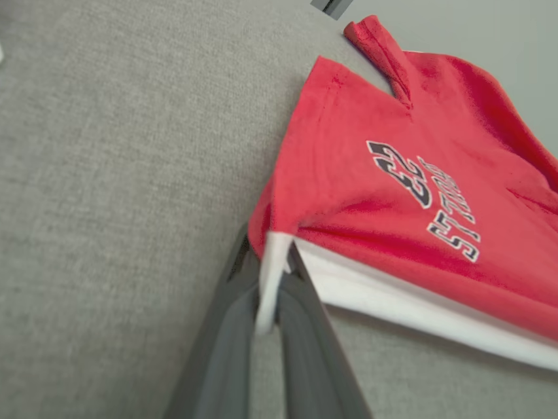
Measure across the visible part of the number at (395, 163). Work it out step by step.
Physical size ~ 4.5 cm
Edges: (371, 141), (432, 196)
Size in the image = sqrt((432 - 371)**2 + (196 - 141)**2) = 82 px
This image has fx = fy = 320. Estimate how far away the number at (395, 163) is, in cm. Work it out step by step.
Depth = focal length * physical size / size in the image = 320 * 4.5 / 82 = 17.6 cm
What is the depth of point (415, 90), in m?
0.262
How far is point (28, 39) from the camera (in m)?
0.107
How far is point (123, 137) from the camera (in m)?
0.108
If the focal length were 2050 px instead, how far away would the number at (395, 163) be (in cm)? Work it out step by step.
Depth = focal length * physical size / size in the image = 2050 * 4.5 / 82 = 112.5 cm
